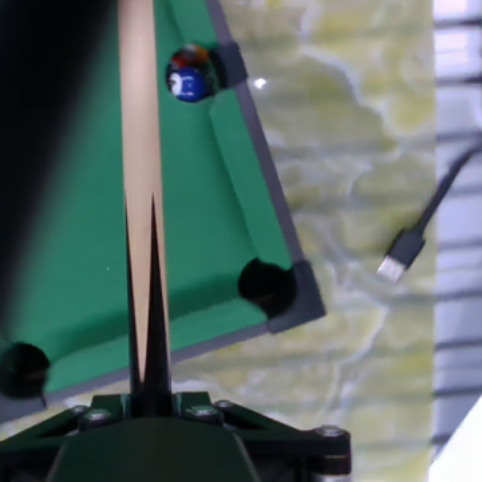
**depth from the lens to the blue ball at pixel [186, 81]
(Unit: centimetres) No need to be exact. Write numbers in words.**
Thirty-nine centimetres.

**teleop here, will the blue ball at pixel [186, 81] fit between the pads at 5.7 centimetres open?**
Yes.

